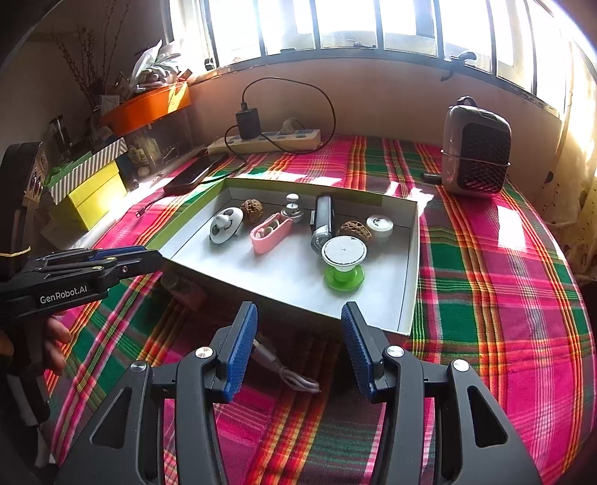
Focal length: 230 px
Quick one: the spot at (215, 230) or the spot at (267, 446), which is farther out from the camera? Tell me briefly.
The spot at (215, 230), it's more distant.
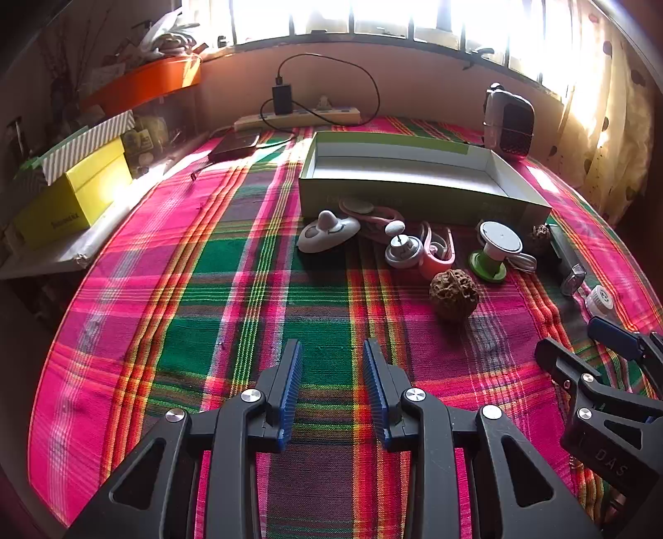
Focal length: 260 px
Quick one: the spot at (294, 262) or the spot at (399, 344), which is farther out from the camera? Tell me briefly.
The spot at (294, 262), it's more distant.
